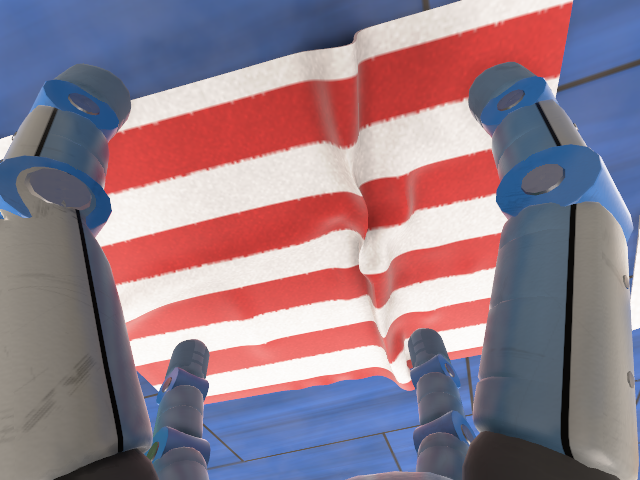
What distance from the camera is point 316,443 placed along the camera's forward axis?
0.303 meters

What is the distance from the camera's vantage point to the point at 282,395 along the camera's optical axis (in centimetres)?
25.6

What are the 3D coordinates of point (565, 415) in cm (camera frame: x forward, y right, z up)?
(3.9, 3.0, -2.1)

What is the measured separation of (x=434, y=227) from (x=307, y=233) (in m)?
0.067

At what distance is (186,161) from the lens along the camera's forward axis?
14.6cm

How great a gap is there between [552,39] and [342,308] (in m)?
0.160

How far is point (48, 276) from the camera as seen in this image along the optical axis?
0.048m

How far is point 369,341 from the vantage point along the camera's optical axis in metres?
0.222

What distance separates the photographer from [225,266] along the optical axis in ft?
0.572

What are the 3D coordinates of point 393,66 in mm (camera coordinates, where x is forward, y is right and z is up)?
(128, 29, 68)

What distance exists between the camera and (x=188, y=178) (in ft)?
0.494

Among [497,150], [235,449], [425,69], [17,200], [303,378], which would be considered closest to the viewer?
[17,200]

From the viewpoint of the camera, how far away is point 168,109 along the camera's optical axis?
0.133m

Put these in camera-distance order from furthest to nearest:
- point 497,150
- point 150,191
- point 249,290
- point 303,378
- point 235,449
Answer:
point 235,449, point 303,378, point 249,290, point 150,191, point 497,150

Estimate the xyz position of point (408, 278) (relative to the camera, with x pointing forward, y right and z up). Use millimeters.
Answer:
(190, 51, -22)

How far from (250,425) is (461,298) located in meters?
0.206

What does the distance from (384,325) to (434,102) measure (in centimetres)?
12.2

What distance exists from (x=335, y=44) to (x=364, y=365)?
20.2 centimetres

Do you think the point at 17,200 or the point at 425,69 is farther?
the point at 425,69

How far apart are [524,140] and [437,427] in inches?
4.04

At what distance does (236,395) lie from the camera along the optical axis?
25.1cm

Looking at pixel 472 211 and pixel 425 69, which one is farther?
pixel 472 211

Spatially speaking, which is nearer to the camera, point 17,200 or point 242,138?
point 17,200
